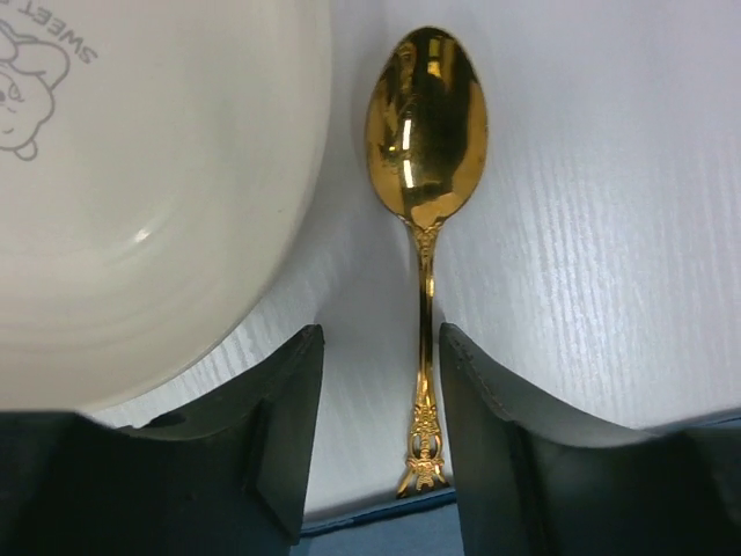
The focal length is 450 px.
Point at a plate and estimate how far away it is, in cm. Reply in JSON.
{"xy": [163, 124], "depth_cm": 13.7}
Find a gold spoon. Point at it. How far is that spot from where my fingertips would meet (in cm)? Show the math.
Where the fingertips would meet: at (379, 337), depth ≈ 14.9 cm
Gold spoon: at (425, 122), depth ≈ 11.9 cm
Ahead = object depth - fingertip depth = 11.9 - 14.9 = -3.0 cm
Right of the fingertips ≈ 1.2 cm
Down from the fingertips ≈ -6.0 cm
Distance = √(ahead² + right² + down²) = √((-3.0)² + 1.2² + (-6.0)²) = 6.8 cm
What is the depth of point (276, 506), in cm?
8.9
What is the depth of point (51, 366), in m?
0.157
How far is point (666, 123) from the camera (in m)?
0.132
